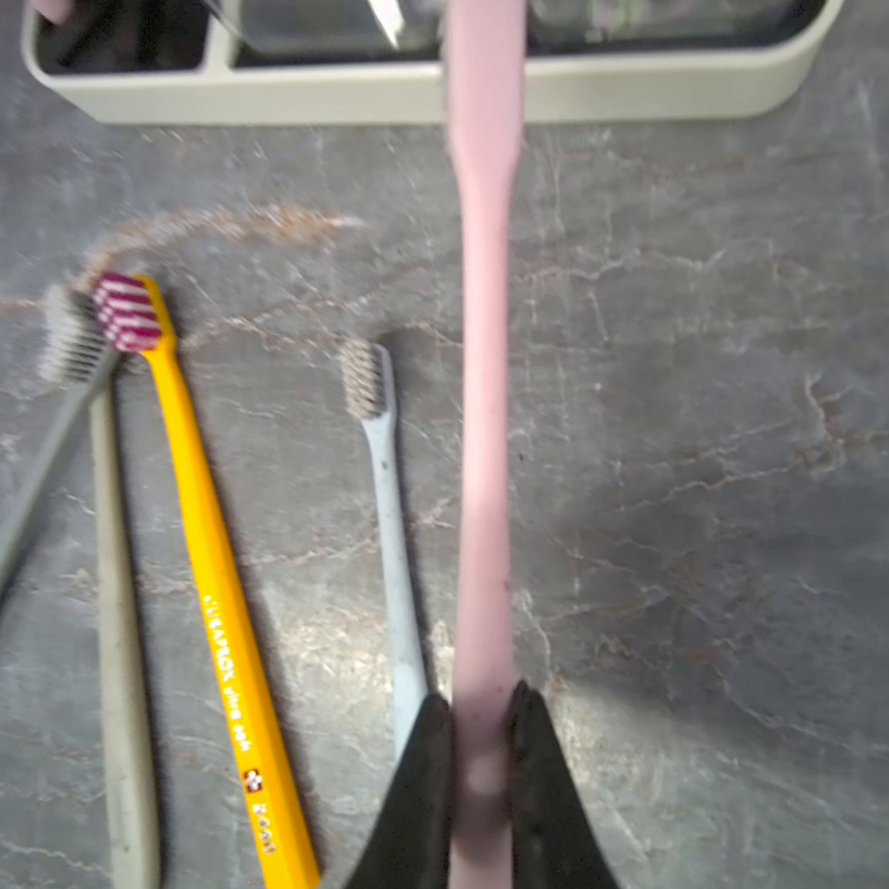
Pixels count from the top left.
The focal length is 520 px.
Checking alignment with the yellow toothbrush at (207, 558): does the arm go left or right? Answer in a sentence.
Answer: That's left.
where's the pink toothbrush at (482, 430) from the tool tip, lateral vertical and depth
Give it in mm. Answer in a sentence.
Answer: 1 millimeter right, 48 millimeters up and 17 millimeters forward to get there.
Is the yellow toothbrush at (207, 558) beyond where the jaws end up after a 30 millimeters advance along their pointing direction?
Answer: yes
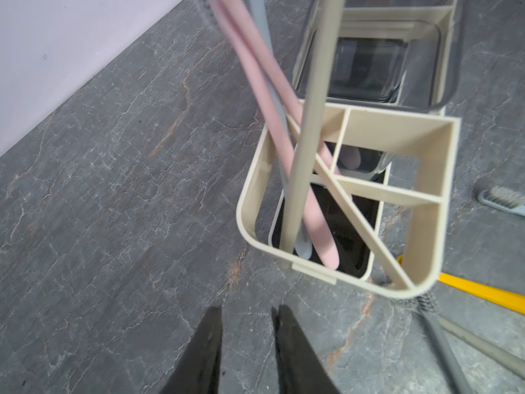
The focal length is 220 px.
Checking alignment with the toothbrush holder at (430, 222): does the arm go left or right? Answer in a sentence.
Answer: That's right.
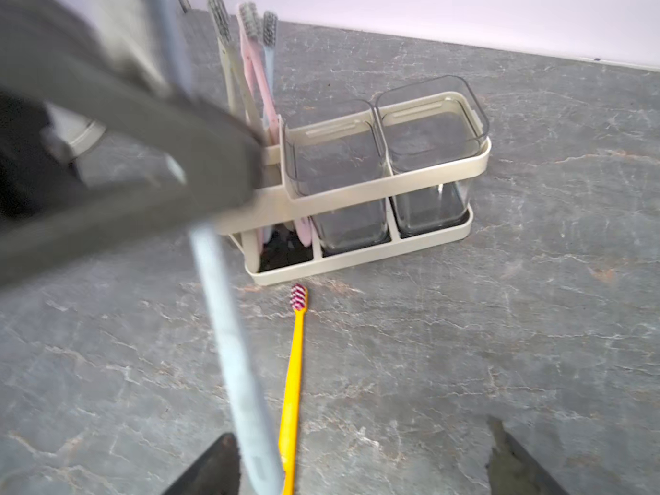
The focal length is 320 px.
Checking alignment with the cream toothbrush holder at (377, 190): does the arm go left or right? Answer in a sentence.
Answer: That's right.
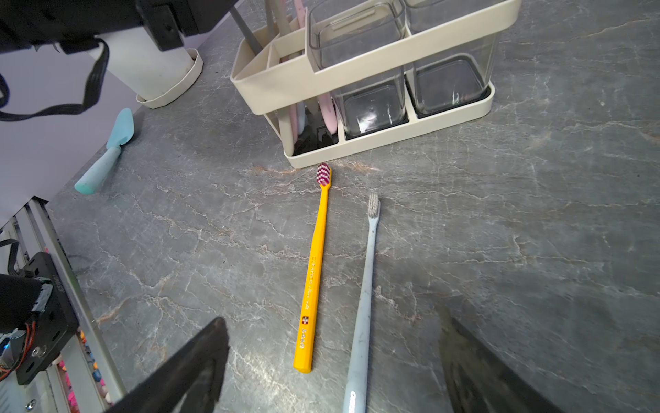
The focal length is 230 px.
Checking alignment with the toothbrush holder at (389, 46): does the arm go left or right? Answer in a sentence.
Answer: That's right.
